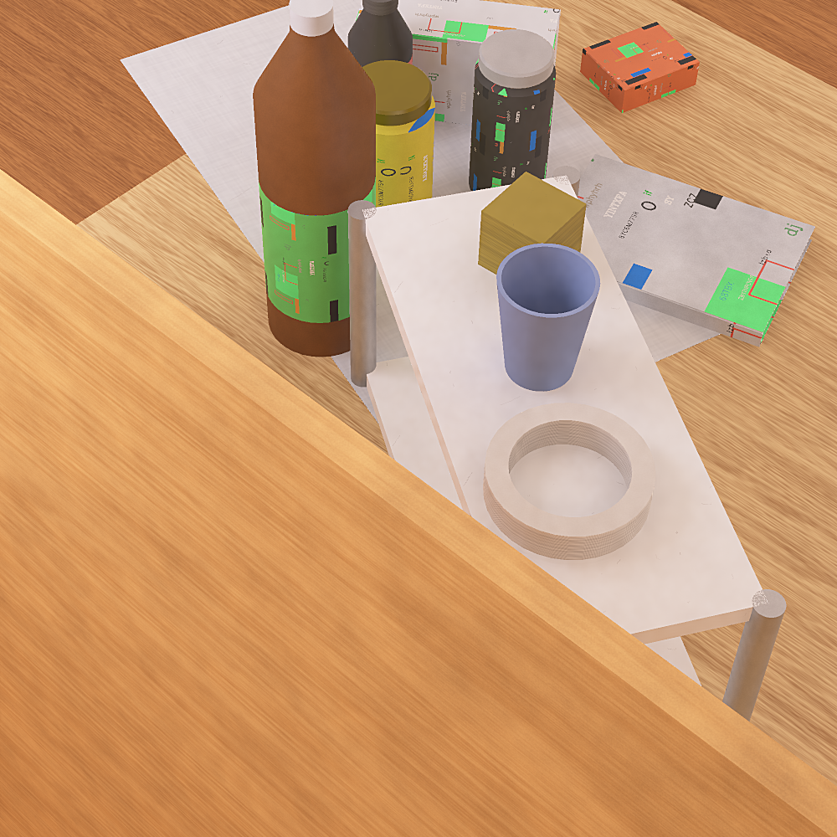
Q: Quick one: the block at <529, 220> nearer the lens than the spot at <433, 77>?
[1] No
[2] Yes
A: 2
Q: Does the gap between the lens and the spot at <144, 129> exceed 6 m?
[1] No
[2] Yes
A: 1
Q: Report the depth value at the jar at <511, 109>.
[1] 2.5 m
[2] 1.4 m
[3] 4.4 m
A: 2
Q: Is the spot at <407, 299> more than 2 m from where the picture was taken?
[1] No
[2] Yes
A: 1
Q: In terms of distance to the camera, which is greater: the spot at <811, 96> or the spot at <412, 383>?
[1] the spot at <811, 96>
[2] the spot at <412, 383>
A: 1
Q: What distance separates the book at <692, 249> from the camera?
[1] 2.1 m
[2] 2.9 m
[3] 1.5 m
A: 3
Q: please estimate depth for the spot at <356, 344>
[1] 2.9 m
[2] 1.3 m
[3] 0.6 m
A: 2
